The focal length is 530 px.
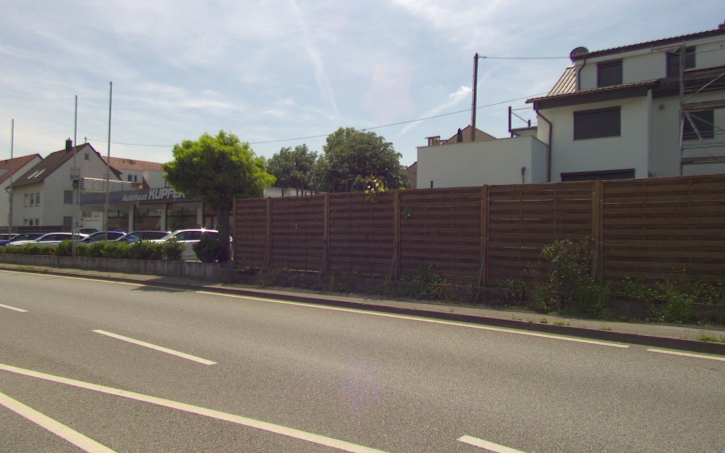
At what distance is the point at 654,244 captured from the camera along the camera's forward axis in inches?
332

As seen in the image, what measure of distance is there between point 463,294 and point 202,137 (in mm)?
9700

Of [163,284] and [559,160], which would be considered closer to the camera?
[163,284]

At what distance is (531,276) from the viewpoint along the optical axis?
372 inches

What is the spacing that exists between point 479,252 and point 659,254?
2822mm

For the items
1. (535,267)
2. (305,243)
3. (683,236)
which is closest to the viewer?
(683,236)

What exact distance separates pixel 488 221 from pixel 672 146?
54.6 feet

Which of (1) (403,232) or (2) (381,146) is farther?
(2) (381,146)

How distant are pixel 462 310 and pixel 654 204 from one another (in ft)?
10.8

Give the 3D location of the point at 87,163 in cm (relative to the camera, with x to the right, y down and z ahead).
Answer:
(-3148, -702, 5754)

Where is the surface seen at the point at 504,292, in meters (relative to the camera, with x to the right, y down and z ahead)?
(2.44, 1.11, 9.41)

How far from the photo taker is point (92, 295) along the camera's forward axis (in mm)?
12129

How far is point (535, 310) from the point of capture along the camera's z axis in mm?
8823

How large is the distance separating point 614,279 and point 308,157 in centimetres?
5396

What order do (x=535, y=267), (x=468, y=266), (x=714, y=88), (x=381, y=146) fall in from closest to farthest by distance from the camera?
(x=535, y=267)
(x=468, y=266)
(x=714, y=88)
(x=381, y=146)

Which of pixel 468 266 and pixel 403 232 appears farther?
pixel 403 232

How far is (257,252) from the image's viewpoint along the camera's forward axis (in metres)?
13.3

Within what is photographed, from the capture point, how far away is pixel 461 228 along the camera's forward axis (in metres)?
10.2

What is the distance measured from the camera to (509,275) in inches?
381

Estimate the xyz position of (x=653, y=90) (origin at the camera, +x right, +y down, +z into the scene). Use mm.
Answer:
(11686, -5367, 22474)

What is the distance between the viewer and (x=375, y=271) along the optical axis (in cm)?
1133

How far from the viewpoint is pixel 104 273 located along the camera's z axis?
1819 cm

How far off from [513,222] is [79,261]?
55.4ft
